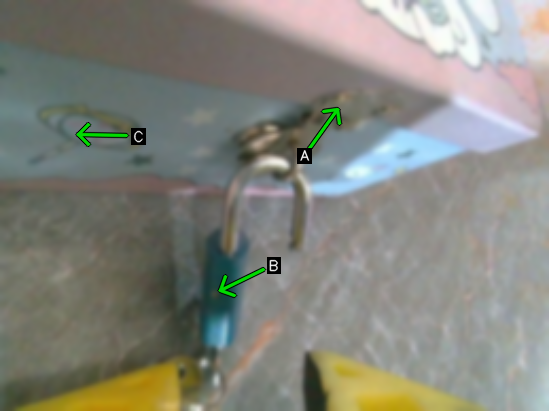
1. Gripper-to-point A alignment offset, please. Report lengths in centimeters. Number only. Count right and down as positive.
(1.8, -6.2)
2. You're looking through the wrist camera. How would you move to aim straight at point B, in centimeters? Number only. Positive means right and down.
(-0.5, -1.9)
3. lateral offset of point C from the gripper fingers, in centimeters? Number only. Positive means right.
-2.9
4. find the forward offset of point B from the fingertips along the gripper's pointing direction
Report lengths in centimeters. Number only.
0.8
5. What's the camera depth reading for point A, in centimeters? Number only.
7.2
